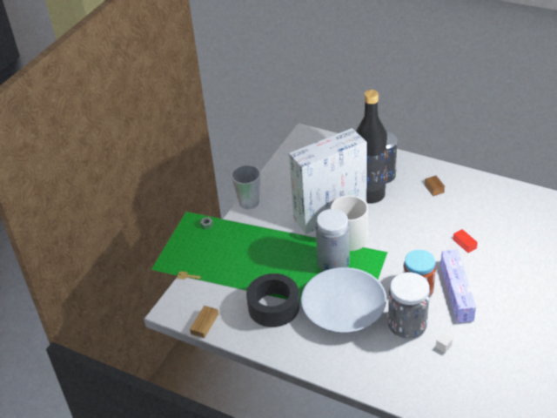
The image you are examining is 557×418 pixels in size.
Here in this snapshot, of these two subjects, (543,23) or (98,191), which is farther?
(543,23)

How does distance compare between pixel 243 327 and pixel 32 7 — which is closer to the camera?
pixel 243 327

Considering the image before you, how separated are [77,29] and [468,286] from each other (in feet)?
3.36

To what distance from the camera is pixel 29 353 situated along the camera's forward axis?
281.3cm

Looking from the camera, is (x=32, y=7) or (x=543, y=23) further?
(x=32, y=7)

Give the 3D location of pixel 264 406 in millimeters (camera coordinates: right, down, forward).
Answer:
(-43, 588, 2608)

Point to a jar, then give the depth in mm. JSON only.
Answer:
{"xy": [408, 306], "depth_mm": 1757}

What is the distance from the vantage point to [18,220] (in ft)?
6.33

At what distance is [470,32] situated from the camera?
158.64 inches

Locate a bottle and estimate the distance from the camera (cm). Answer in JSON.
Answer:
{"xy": [374, 148], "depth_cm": 202.1}

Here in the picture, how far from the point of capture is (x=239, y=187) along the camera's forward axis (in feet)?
6.88

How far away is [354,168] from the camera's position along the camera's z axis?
6.626 feet

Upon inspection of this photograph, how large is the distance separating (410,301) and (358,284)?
0.20 m

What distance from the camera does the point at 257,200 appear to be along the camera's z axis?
2.14 metres

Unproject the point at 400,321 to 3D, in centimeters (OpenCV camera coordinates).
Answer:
(25.1, 23.1, 179.2)

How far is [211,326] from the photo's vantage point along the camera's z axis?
6.180 feet

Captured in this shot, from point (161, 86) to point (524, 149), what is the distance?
5.493ft

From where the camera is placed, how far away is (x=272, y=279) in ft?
6.27

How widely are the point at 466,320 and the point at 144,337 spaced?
110.7 centimetres
